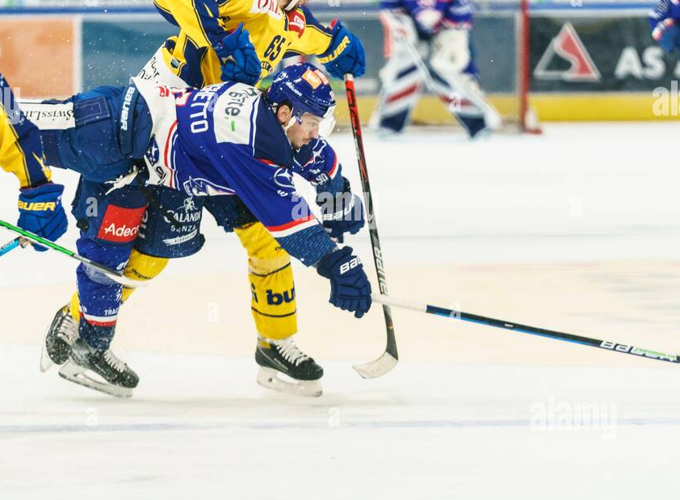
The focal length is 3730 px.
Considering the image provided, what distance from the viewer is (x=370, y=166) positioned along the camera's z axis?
24203 mm

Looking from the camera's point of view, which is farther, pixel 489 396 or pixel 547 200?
pixel 547 200

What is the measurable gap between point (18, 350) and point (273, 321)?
1465mm

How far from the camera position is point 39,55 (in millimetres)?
30667

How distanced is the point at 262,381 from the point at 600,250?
6201mm

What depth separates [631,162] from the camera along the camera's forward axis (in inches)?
972

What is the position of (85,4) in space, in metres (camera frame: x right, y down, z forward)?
(-2.15, -2.07, 31.39)

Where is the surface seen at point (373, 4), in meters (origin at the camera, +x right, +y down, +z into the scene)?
(0.27, -1.99, 30.26)

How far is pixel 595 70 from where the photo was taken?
102ft

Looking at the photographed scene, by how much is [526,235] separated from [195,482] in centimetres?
949

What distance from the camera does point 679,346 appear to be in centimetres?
1219

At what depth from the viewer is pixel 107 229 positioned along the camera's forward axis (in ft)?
35.0

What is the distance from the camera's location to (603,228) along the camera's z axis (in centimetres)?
1850

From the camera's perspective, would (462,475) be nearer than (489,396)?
Yes

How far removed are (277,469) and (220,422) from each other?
46.4 inches

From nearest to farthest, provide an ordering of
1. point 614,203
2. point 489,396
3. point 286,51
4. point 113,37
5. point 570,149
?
point 489,396
point 286,51
point 614,203
point 570,149
point 113,37

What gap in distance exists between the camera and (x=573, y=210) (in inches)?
779

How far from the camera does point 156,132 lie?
33.9 feet

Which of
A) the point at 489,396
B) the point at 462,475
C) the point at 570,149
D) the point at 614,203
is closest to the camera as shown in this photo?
the point at 462,475

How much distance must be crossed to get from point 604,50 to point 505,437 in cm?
2149

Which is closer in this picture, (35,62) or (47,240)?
(47,240)

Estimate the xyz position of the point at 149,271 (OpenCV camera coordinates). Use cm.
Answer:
(-57, 6, 1104)

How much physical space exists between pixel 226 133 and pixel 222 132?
0.07 ft
